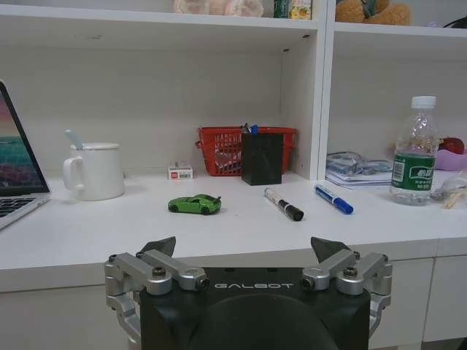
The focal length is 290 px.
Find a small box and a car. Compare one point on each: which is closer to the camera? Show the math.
Small box: at (182, 170), depth: about 67.9 cm
Car: at (205, 204), depth: about 42.6 cm
Compare the depths: 42.6 < 67.9
Answer: car
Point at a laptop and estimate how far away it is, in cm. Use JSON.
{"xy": [25, 191], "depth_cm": 49.9}
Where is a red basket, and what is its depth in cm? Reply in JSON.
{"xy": [220, 144], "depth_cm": 67.9}
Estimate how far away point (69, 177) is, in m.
0.47
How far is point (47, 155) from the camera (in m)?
0.80
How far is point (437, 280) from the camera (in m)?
0.36
